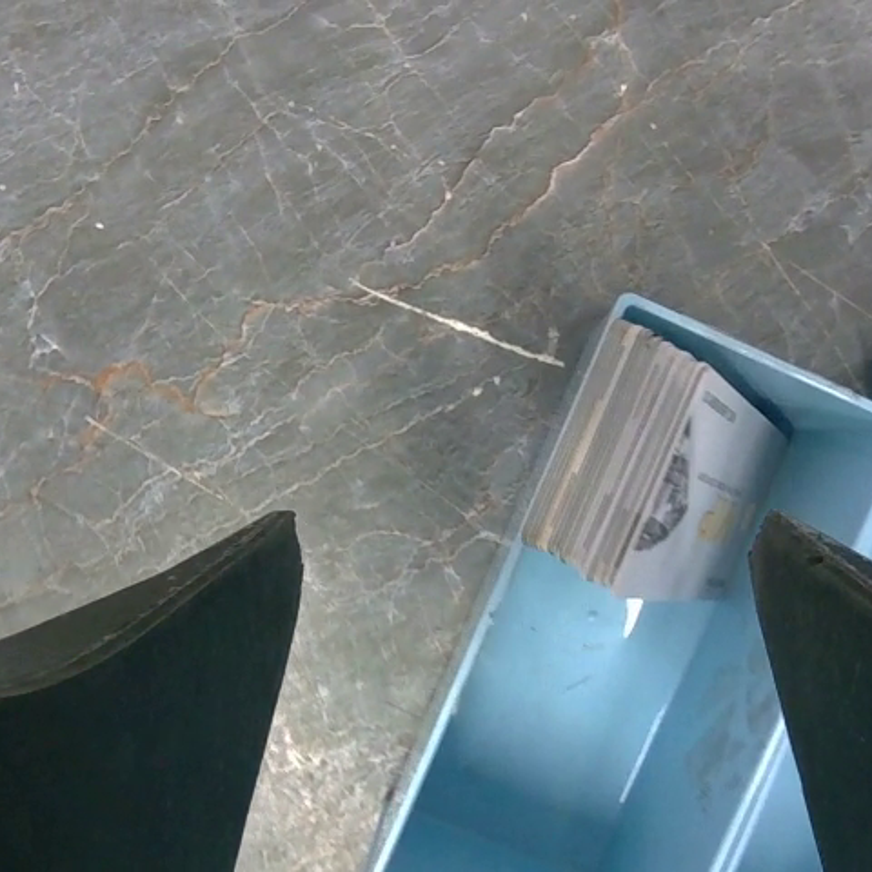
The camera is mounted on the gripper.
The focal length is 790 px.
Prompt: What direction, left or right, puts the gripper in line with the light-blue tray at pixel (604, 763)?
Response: Looks like right.

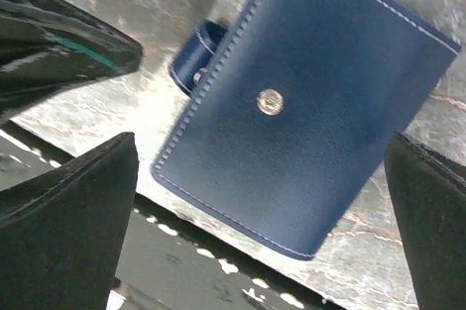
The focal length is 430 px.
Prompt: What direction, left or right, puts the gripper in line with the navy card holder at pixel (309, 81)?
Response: Looks like right.

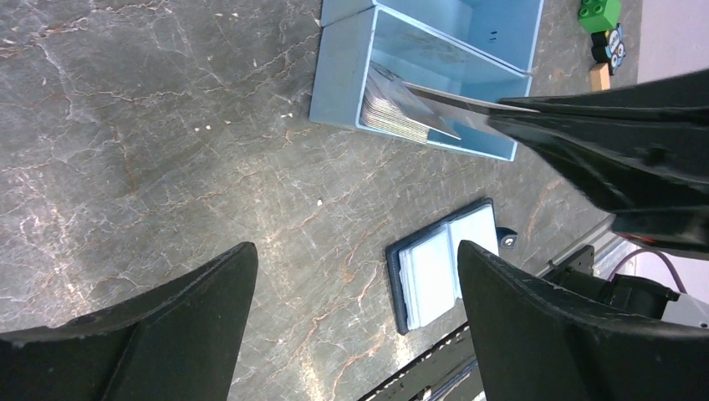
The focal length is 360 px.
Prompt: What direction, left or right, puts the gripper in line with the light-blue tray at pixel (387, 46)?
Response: Looks like right.

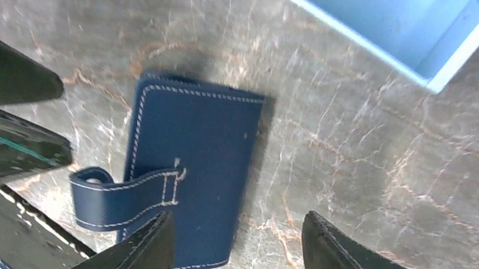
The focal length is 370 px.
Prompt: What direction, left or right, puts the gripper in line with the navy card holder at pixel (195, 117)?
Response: Looks like left.

